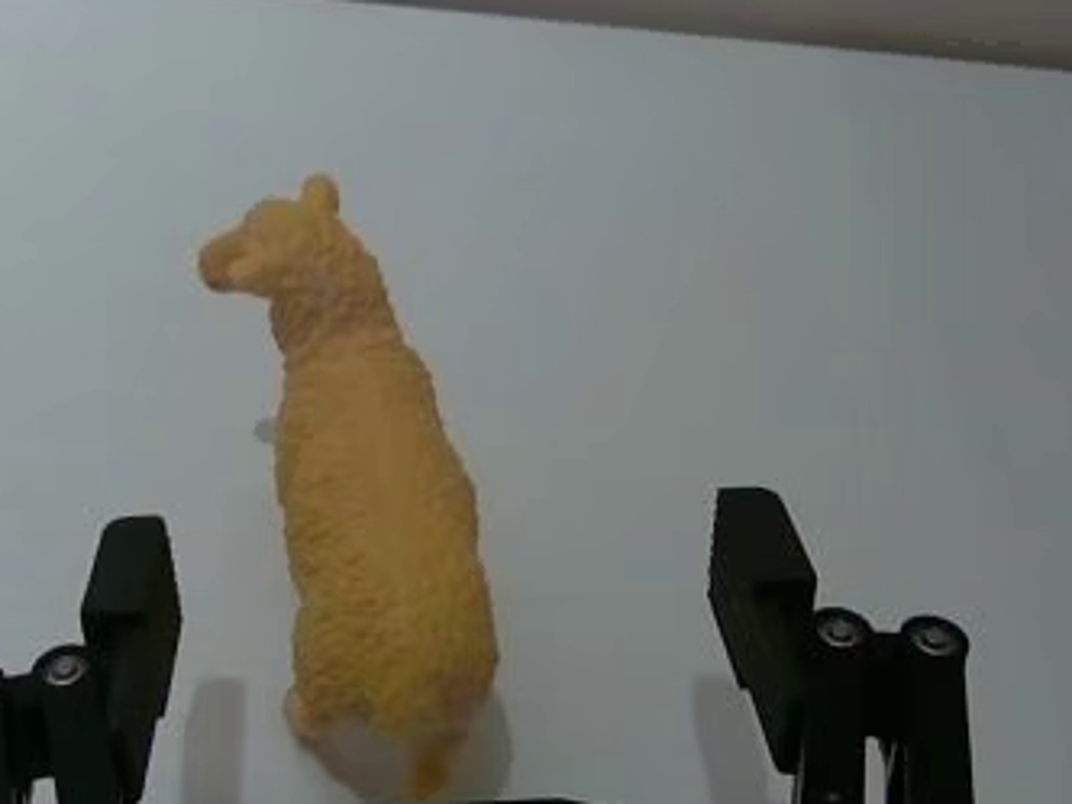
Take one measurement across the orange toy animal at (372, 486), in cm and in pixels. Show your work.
Real span ~ 2.6 cm
Edge pixels: (283, 504), (463, 469)
Span in pixels = sqrt((463 - 283)**2 + (504 - 469)**2) = 183 px
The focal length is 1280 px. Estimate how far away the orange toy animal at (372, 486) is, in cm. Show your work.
Depth = focal length * real span / span in pixels = 1280 * 2.6 / 183 = 18.2 cm
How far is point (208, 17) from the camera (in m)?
0.34
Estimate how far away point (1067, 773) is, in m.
0.21
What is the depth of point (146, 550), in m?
0.17
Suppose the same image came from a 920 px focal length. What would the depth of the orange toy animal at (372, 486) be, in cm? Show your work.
Depth = focal length * real span / span in pixels = 920 * 2.6 / 183 = 13.1 cm
